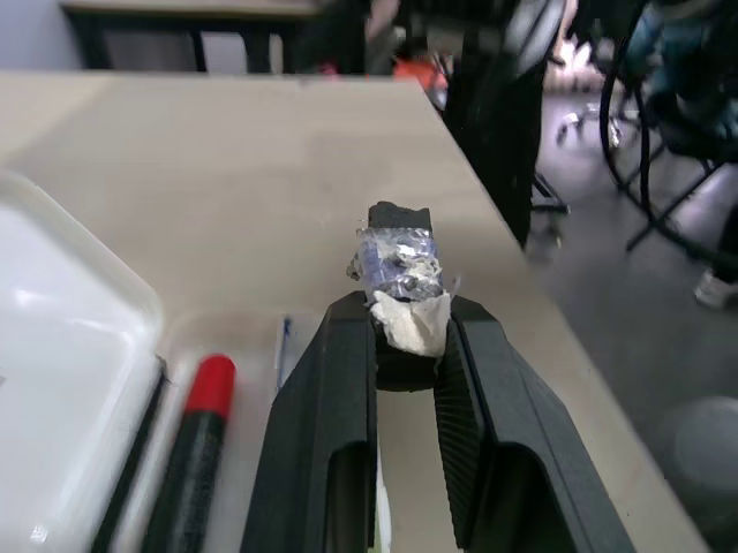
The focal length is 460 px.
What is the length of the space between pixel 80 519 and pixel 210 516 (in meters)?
0.04

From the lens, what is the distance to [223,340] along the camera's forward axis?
8.66 inches

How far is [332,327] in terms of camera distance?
7.7cm

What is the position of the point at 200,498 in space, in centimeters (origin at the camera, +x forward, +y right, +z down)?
(15.1, -5.6, 7.3)

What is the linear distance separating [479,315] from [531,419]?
23 millimetres

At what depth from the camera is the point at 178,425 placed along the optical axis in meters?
0.18

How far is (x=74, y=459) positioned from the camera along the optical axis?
163mm

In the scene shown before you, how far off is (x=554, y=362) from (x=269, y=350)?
137 millimetres

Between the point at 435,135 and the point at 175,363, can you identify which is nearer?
the point at 175,363

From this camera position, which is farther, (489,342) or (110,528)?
(110,528)

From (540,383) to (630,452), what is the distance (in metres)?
0.15

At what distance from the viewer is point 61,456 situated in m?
0.16

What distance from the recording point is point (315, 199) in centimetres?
34.1

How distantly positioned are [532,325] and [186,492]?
7.06 inches

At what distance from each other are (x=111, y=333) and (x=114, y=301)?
19 millimetres

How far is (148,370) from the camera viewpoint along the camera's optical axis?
203 mm

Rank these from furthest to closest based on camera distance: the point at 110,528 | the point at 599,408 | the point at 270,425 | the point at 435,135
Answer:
the point at 435,135
the point at 599,408
the point at 110,528
the point at 270,425

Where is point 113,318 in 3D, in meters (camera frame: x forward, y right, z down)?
(0.208, -0.117, 0.018)

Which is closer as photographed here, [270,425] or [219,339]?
[270,425]

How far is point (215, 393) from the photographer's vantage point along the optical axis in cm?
18.4

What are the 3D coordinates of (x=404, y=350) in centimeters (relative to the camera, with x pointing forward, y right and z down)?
(8.0, 0.6, 1.3)

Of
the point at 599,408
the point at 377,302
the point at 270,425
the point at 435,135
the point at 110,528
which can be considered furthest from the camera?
the point at 435,135

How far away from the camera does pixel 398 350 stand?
0.08 m
